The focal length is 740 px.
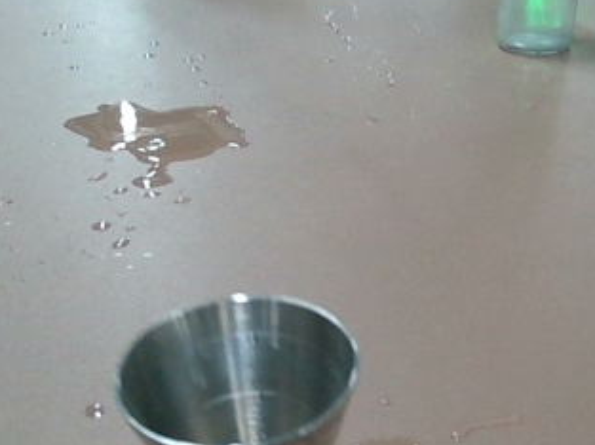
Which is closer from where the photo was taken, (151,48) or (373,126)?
(373,126)

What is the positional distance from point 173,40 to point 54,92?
16.9cm

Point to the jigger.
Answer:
[242,434]

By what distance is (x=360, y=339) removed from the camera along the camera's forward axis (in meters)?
0.338

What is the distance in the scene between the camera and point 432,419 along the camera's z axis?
288 mm

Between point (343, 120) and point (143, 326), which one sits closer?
point (143, 326)

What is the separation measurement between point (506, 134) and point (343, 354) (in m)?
0.428

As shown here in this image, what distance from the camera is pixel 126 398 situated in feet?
0.472

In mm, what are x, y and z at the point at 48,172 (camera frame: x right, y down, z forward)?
(-170, -33, 530)

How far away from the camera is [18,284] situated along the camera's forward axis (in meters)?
0.402

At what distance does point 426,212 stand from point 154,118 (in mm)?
264

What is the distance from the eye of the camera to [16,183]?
1.695ft

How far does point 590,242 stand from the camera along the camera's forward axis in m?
0.399

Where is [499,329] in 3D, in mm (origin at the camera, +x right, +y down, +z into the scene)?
(94, 50, 335)

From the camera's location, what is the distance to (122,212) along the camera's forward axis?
0.469 m

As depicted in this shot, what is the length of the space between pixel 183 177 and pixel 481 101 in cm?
25.2

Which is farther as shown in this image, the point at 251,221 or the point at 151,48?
the point at 151,48

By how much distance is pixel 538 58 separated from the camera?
69.5 cm
